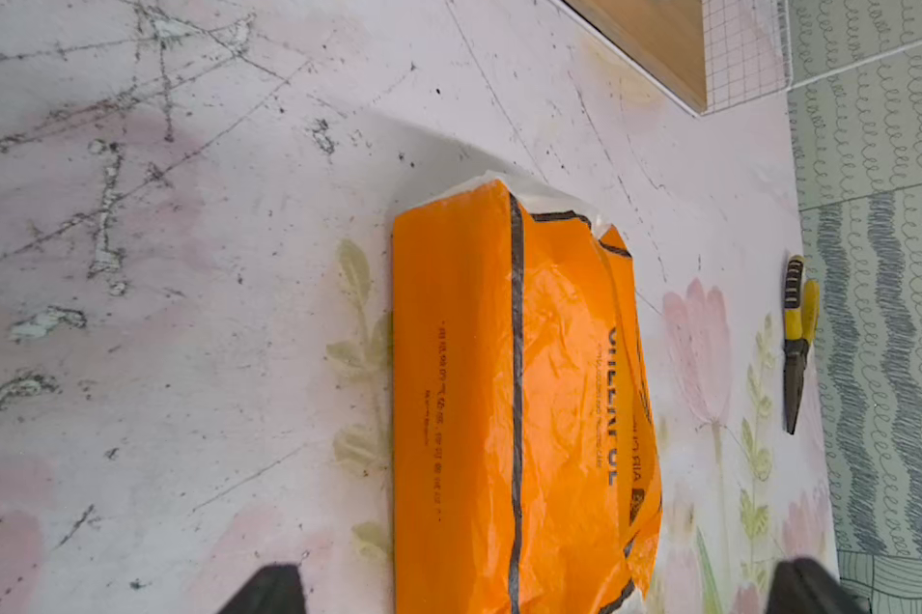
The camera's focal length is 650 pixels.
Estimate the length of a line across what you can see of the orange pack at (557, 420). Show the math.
True span: about 10.2 cm
Endpoints: (394, 420), (652, 420)
Span in the image = 652 - 394 = 258 px
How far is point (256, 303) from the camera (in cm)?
22.9
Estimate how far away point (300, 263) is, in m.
0.244
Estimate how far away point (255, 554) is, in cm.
21.5
